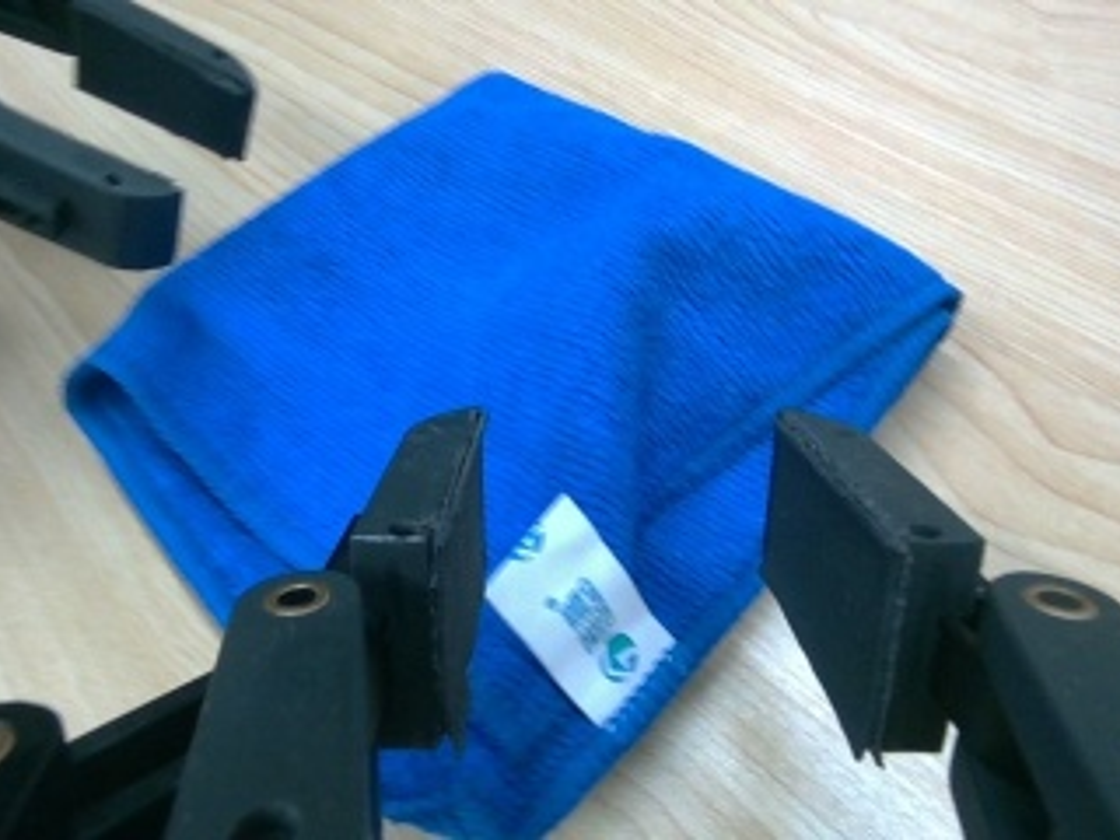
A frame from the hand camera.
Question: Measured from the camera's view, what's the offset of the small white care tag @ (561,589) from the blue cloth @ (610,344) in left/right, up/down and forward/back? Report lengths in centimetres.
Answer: Left: 1.0 centimeters, down: 4.6 centimeters and back: 2.0 centimeters

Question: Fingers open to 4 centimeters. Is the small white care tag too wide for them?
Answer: No

